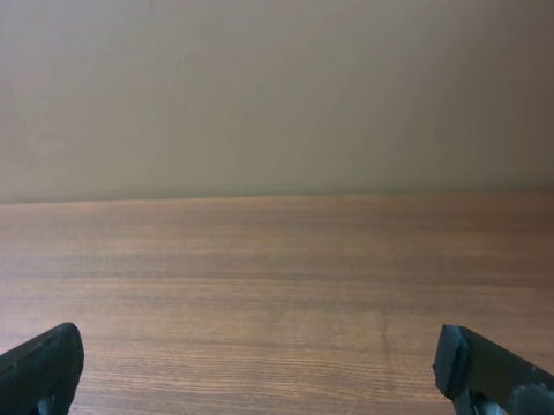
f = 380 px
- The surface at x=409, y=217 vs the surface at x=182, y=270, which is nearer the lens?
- the surface at x=182, y=270
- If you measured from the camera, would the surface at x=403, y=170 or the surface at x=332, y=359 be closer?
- the surface at x=332, y=359
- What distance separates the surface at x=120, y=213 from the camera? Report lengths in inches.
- ~24.0 inches
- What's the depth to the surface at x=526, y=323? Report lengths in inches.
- ~13.6 inches
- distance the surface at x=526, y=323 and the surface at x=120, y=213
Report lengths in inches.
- ~22.1 inches
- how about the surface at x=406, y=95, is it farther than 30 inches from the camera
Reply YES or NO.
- NO
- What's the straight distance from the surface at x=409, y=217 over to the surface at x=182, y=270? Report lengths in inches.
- ~12.6 inches
